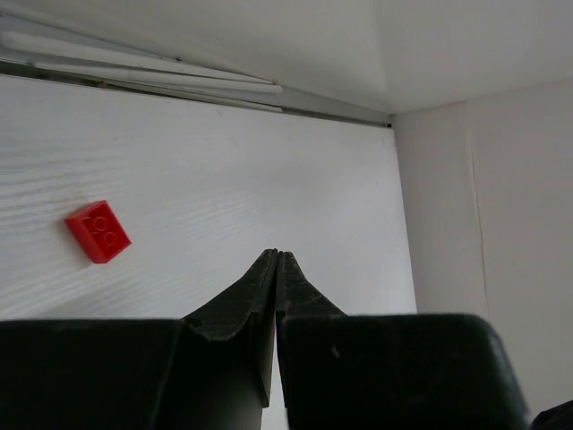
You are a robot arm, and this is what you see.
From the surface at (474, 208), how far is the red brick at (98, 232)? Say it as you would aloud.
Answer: thirty-one inches
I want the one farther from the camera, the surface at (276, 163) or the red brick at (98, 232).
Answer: the surface at (276, 163)
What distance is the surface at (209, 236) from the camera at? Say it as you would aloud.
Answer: nine inches
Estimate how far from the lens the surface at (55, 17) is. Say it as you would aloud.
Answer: six inches
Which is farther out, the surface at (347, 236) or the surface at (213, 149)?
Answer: the surface at (347, 236)
